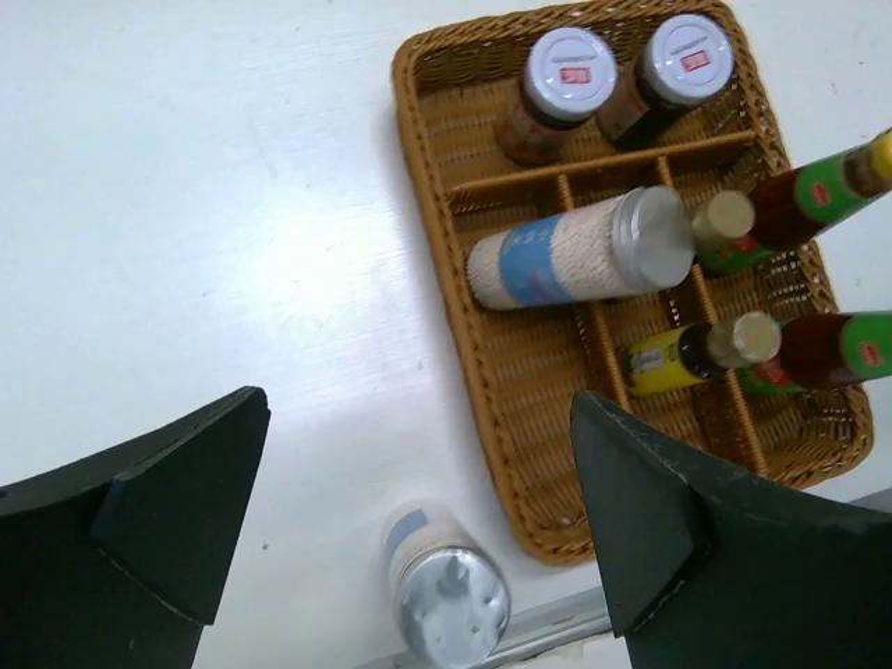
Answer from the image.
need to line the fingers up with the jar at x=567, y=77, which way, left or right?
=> right
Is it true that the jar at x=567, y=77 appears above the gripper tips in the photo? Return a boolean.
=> True
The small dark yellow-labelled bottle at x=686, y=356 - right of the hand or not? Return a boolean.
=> True
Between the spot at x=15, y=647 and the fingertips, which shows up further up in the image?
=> The fingertips
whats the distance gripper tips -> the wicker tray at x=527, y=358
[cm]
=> 29.8
